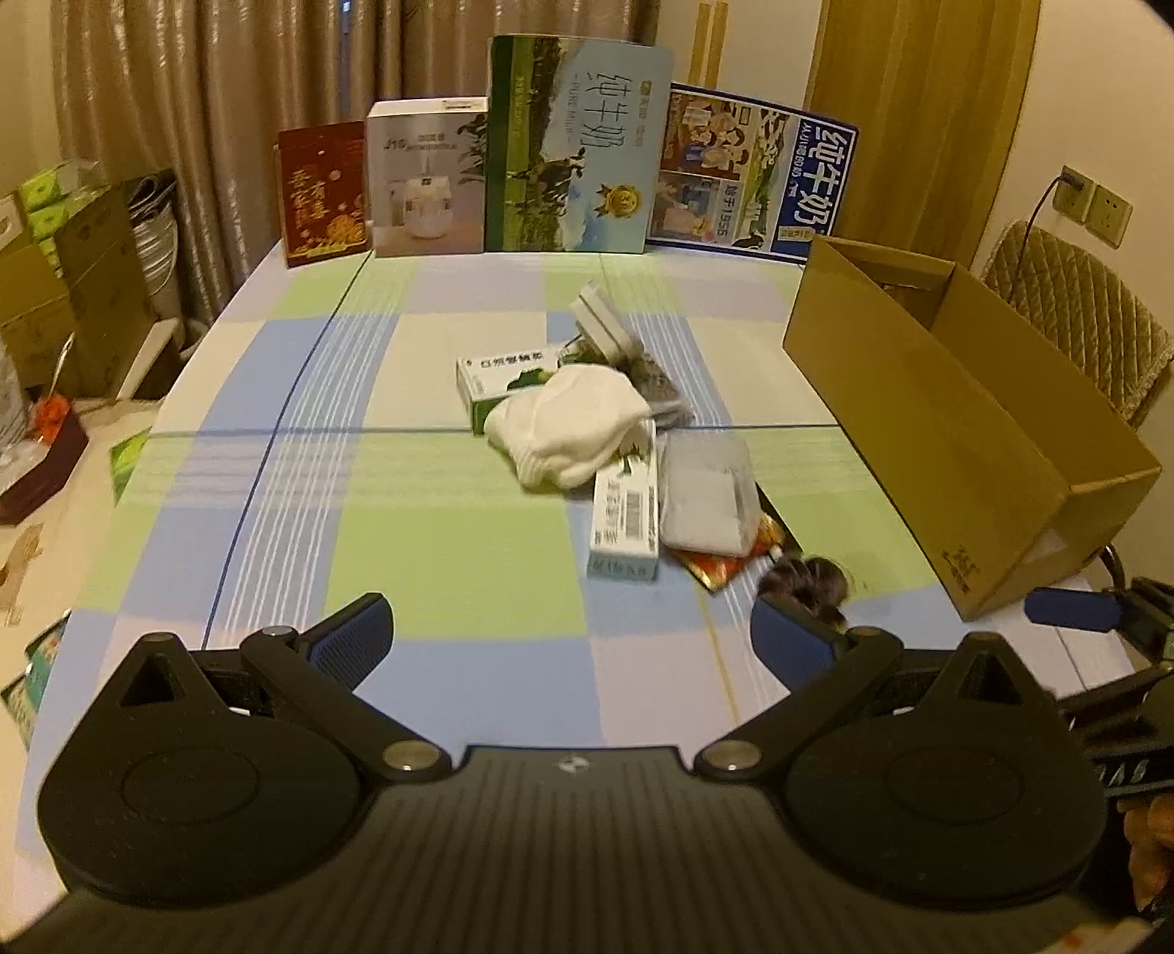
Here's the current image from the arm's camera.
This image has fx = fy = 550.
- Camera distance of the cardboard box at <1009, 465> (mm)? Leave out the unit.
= 256
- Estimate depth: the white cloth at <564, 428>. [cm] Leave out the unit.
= 34
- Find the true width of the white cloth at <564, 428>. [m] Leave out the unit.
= 0.09
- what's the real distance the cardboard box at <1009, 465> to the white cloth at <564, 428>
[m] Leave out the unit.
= 0.29
